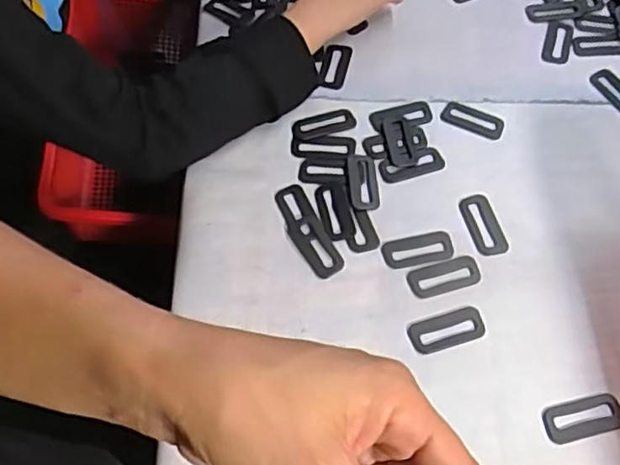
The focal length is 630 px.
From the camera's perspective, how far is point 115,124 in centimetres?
52.7

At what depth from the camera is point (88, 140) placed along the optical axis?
0.55 meters

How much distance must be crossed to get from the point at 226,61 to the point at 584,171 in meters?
0.35

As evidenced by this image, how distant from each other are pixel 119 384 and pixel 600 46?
0.64 meters

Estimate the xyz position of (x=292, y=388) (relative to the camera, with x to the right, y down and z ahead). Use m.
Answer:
(-0.005, 0.048, 0.192)

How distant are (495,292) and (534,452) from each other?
0.13 metres

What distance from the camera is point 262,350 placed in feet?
0.66

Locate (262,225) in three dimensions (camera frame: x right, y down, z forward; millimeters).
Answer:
(-41, -6, 556)

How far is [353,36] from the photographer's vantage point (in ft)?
2.22

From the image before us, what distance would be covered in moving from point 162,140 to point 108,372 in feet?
1.20

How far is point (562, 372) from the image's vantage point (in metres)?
0.48

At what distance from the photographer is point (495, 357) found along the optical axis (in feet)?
1.60

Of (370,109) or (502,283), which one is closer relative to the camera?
(502,283)

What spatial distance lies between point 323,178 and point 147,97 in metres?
0.17

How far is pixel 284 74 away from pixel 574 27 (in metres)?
0.33

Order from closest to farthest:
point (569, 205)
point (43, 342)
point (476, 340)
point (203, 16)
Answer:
point (43, 342) → point (476, 340) → point (569, 205) → point (203, 16)

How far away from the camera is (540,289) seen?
0.52 metres

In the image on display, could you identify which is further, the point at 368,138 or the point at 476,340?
the point at 368,138

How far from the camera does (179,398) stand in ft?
0.63

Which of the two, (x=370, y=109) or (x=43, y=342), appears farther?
(x=370, y=109)

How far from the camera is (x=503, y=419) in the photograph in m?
0.46

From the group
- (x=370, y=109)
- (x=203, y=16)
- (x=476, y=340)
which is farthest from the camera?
(x=203, y=16)

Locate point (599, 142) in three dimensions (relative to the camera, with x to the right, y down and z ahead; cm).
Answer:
(27.9, -8.7, 60.3)
